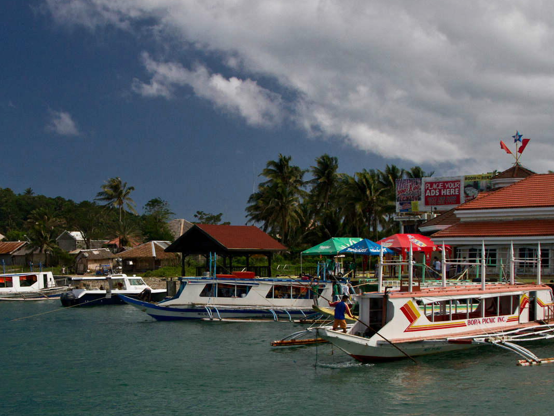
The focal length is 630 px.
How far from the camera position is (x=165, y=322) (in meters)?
35.8

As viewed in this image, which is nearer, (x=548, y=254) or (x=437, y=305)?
(x=437, y=305)

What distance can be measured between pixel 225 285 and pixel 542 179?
77.7 feet

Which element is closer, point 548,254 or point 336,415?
point 336,415

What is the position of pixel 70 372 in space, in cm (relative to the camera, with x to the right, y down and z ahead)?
(-701, 559, 2124)

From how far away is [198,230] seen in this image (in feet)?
135

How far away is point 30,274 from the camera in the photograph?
56.9 m

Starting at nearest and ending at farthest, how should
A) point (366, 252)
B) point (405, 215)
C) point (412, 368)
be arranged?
point (412, 368) < point (366, 252) < point (405, 215)

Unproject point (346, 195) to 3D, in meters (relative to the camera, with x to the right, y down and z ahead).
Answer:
(6.78, -1.24, 61.83)

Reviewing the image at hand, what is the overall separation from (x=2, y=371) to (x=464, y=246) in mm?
29403

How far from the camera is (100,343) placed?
28166 mm

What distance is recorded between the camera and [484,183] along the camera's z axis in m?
57.8

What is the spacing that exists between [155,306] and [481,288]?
18.7m

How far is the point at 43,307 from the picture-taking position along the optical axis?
4818 centimetres

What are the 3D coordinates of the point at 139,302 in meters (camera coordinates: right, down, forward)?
(-7.84, 5.35, 35.77)

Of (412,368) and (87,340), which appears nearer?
(412,368)

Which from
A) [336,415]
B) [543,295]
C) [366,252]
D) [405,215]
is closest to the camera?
[336,415]

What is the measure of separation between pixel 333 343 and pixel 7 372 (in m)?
11.2

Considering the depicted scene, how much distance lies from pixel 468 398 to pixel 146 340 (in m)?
16.1

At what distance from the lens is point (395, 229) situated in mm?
65257

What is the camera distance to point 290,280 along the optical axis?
115 ft

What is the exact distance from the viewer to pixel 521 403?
16527 millimetres

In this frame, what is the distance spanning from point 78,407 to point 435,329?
12.4m
